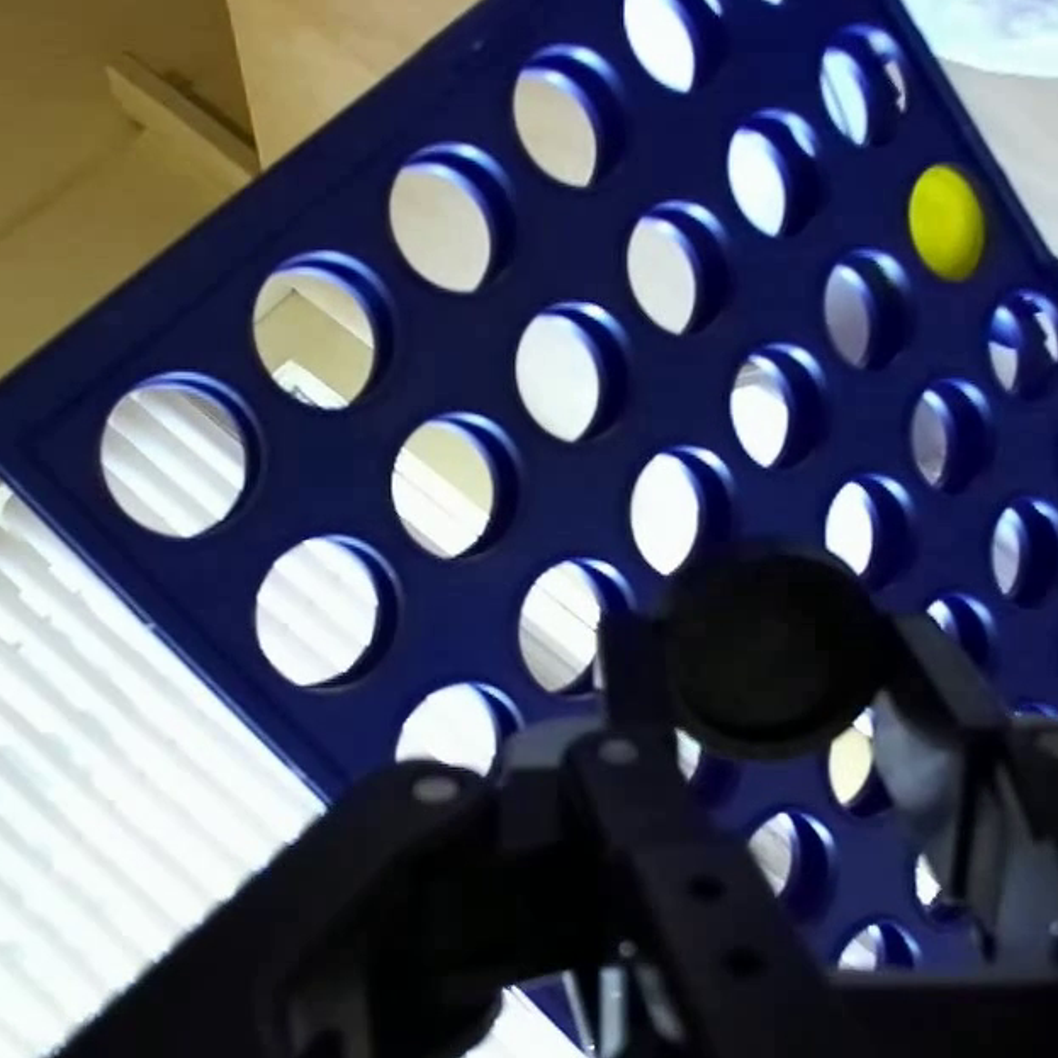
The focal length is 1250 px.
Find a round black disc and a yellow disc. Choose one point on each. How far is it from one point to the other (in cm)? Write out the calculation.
Round black disc: at (771, 647), depth ≈ 16.1 cm
Yellow disc: at (948, 223), depth ≈ 28.2 cm
Offset across the image ≈ 10.5 cm
Depth offset = 28.2 - 16.1 = 12.1 cm
Straight-line distance = √(offset across the image² + depth offset²) = √(10.5² + 12.1²) = 16.0 cm
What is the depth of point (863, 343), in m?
0.281
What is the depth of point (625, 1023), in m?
0.100
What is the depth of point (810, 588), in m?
0.161
